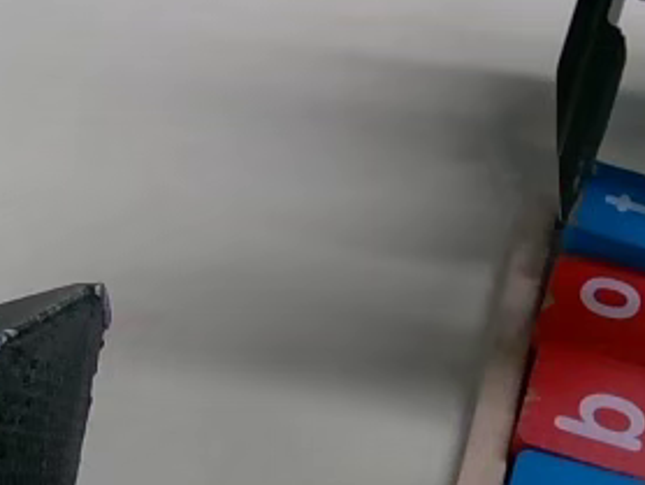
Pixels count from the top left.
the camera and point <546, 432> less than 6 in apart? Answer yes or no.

No.

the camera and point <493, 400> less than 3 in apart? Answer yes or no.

No.

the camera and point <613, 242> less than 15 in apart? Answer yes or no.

Yes.

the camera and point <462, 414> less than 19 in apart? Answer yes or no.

Yes.

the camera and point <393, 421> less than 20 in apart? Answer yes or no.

Yes.

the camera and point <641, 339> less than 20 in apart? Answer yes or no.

Yes.

